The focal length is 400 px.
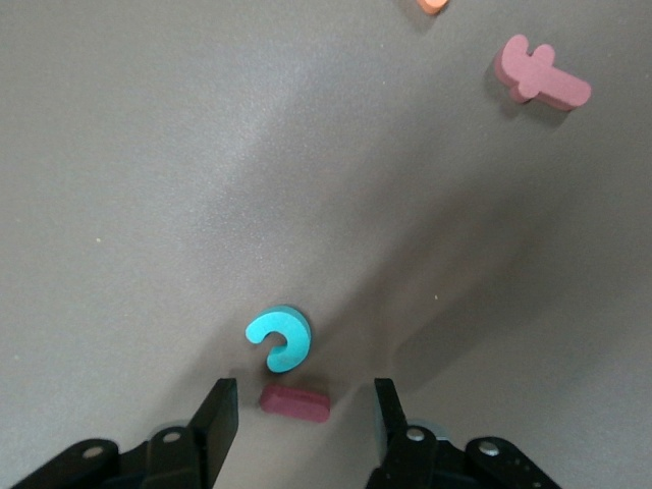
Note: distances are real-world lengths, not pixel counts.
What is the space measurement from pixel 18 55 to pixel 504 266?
0.196 metres

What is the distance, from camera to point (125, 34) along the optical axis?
0.458 feet

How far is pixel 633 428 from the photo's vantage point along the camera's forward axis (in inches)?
6.35

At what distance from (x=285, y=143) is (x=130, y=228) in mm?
69

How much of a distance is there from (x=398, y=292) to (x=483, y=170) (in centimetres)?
5.5

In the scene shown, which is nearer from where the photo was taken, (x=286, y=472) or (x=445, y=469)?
(x=445, y=469)

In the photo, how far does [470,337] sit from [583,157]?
0.079 metres

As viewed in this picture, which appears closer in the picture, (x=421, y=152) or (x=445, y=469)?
(x=445, y=469)

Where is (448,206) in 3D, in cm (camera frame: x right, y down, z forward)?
(4.5, -1.6, 14.8)

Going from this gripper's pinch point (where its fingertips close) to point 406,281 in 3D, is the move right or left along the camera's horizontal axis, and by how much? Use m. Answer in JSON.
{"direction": "right", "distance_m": 0.041}

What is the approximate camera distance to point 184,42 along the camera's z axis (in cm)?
14.0

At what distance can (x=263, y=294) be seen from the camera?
6.13 inches

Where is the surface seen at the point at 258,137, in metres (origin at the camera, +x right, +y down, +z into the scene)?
(-0.026, -0.041, 0.145)

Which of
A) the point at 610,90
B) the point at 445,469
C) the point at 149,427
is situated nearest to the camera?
the point at 445,469

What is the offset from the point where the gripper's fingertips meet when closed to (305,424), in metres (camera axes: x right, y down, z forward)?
(0.000, 0.012, 0.002)

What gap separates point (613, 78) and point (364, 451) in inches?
6.77

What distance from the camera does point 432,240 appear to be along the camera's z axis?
0.493 ft

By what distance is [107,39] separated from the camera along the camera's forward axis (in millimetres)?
140

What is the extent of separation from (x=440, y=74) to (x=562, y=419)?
14.6cm

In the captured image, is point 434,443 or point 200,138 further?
point 200,138

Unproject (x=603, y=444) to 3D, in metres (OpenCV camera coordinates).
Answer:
(0.114, 0.082, 0.163)

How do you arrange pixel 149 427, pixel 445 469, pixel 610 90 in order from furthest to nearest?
1. pixel 149 427
2. pixel 610 90
3. pixel 445 469

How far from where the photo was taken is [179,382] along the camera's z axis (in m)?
0.164

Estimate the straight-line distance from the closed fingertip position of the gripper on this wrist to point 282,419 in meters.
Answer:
0.013

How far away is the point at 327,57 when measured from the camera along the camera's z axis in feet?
0.457

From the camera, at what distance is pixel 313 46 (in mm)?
139

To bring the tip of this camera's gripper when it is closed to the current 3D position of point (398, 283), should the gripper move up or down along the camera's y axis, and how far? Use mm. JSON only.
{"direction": "up", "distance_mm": 49}
